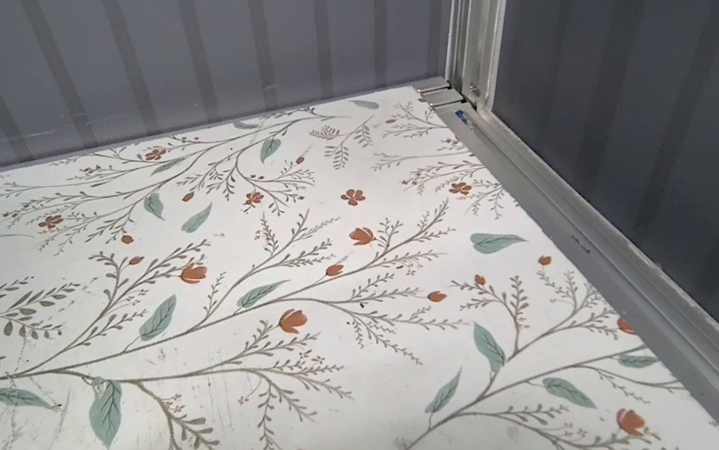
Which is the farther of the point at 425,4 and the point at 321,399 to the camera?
the point at 425,4

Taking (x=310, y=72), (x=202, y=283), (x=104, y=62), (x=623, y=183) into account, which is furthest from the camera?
(x=310, y=72)

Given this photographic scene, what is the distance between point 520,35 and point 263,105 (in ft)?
0.796

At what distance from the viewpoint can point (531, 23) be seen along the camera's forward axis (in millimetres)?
428

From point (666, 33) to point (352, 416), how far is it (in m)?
0.276

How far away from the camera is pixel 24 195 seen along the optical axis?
1.196ft

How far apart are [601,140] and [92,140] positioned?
0.430 metres

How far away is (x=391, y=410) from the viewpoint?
0.223 metres

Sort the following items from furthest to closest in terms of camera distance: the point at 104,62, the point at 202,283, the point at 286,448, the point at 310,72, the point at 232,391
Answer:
the point at 310,72 > the point at 104,62 > the point at 202,283 > the point at 232,391 > the point at 286,448

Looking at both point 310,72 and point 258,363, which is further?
point 310,72

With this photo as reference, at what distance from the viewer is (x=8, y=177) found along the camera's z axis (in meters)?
0.384

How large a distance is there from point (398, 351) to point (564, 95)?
0.867 ft

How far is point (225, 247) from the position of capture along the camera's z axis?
31.1 centimetres

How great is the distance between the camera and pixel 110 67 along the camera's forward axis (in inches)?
16.48

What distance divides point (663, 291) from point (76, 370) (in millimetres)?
345

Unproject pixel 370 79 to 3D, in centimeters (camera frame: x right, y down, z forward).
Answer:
(0.9, -13.5, 50.2)

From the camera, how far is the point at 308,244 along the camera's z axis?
0.310 metres

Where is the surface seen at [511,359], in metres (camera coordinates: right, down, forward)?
(0.074, 0.062, 0.240)

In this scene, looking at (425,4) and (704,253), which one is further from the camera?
(425,4)

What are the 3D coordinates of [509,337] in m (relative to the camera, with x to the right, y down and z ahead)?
(0.075, 0.054, 0.250)

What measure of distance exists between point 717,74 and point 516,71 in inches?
7.91

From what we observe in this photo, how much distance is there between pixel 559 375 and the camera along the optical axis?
23.2 centimetres

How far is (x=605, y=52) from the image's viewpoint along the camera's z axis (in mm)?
352
